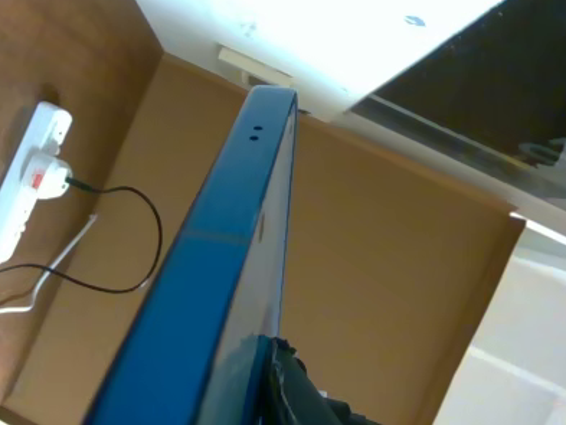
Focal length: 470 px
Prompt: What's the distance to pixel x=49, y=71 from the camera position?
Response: 50.9 centimeters

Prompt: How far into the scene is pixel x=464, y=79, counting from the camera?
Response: 63.4 centimeters

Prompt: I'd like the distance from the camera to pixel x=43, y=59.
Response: 48.8 centimeters

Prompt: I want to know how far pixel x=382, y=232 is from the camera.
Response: 94.2 centimeters

